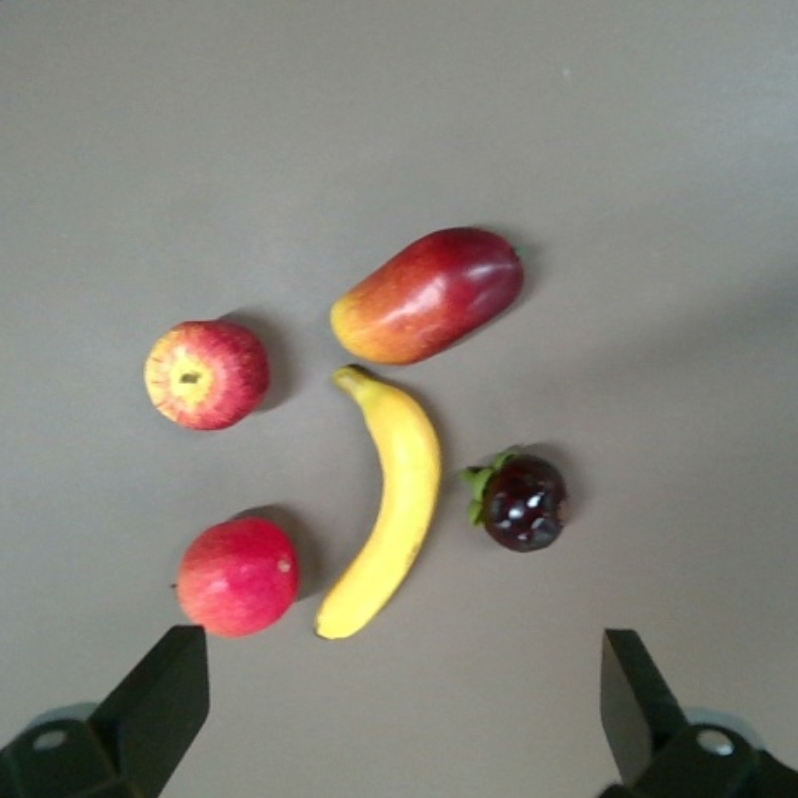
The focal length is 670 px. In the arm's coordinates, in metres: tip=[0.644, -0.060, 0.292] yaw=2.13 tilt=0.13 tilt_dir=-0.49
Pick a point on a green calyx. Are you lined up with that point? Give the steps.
Green calyx: at (481, 482)
Spot straight below the gripper: (480, 433)
Gap right in the image ≈ 0.001 m
Gap up in the image ≈ -0.027 m
Image right, in the arm's axes = (cos(yaw), sin(yaw)) = (cos(2.13), sin(2.13)) = (-0.531, 0.848)
Image up, in the arm's axes = (-sin(yaw), cos(yaw)) = (-0.848, -0.531)
Move = gap right * image right + gap up * image up = 0.001 * (-0.531, 0.848) + (-0.027) * (-0.848, -0.531) = (0.022, 0.015) m
New position = tip + move = (0.644, -0.060) + (0.022, 0.015) = (0.666, -0.045) m
Length of the move = sqrt(0.022^2 + 0.015^2) = 0.027 m
Lined up (within 0.02 m)? 0.027 >= 0.02, so no
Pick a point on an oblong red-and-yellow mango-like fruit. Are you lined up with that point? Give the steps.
Oblong red-and-yellow mango-like fruit: at (427, 294)
Spot straight below the gripper: (480, 433)
Gap right in the image ≈ -0.027 m
Gap up in the image ≈ 0.093 m
Image right, in the arm's axes = (cos(yaw), sin(yaw)) = (cos(2.13), sin(2.13)) = (-0.531, 0.848)
Image up, in the arm's axes = (-sin(yaw), cos(yaw)) = (-0.848, -0.531)
Move = gap right * image right + gap up * image up = -0.027 * (-0.531, 0.848) + 0.093 * (-0.848, -0.531) = (-0.065, -0.072) m
New position = tip + move = (0.644, -0.060) + (-0.065, -0.072) = (0.579, -0.132) m
Length of the move = sqrt((-0.065)^2 + (-0.072)^2) = 0.097 m
Lined up (within 0.02 m)? 0.097 >= 0.02, so no
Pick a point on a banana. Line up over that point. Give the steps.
Banana: at (386, 508)
Spot straight below the gripper: (480, 433)
Gap right in the image ≈ -0.061 m
Gap up in the image ≈ -0.044 m
Image right, in the arm's axes = (cos(yaw), sin(yaw)) = (cos(2.13), sin(2.13)) = (-0.531, 0.848)
Image up, in the arm's axes = (-sin(yaw), cos(yaw)) = (-0.848, -0.531)
Move = gap right * image right + gap up * image up = -0.061 * (-0.531, 0.848) + (-0.044) * (-0.848, -0.531) = (0.070, -0.028) m
New position = tip + move = (0.644, -0.060) + (0.070, -0.028) = (0.714, -0.088) m
Length of the move = sqrt(0.070^2 + (-0.028)^2) = 0.075 m
Lined up already (within 0.02 m)? 0.075 >= 0.02, so no
